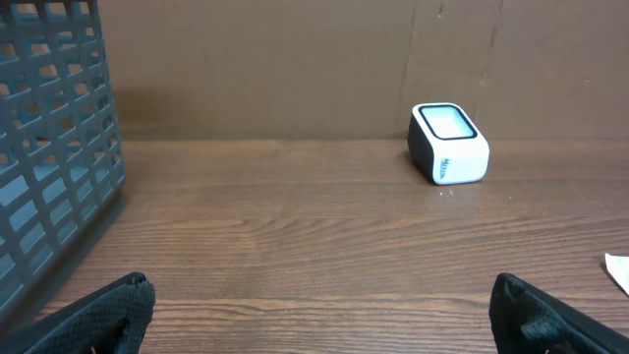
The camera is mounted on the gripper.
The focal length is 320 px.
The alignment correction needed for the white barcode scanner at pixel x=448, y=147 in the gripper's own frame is 7.5in right and 3.5in down.
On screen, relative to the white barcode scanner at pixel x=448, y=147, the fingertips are lower.
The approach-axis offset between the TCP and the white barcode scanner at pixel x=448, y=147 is 14.2in.
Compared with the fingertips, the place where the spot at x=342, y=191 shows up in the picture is higher.
